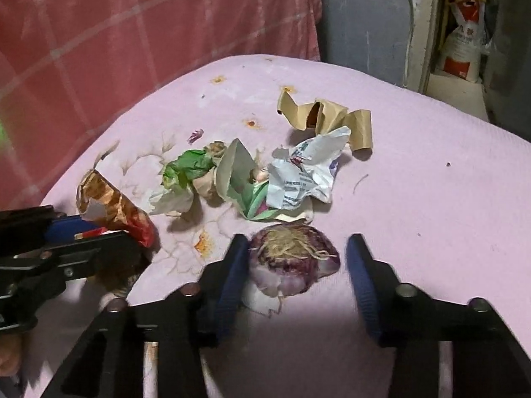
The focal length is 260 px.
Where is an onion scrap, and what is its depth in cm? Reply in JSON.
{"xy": [293, 259], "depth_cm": 10.4}
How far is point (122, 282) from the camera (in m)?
0.105
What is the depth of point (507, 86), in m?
0.707
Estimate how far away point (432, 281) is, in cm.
10.0
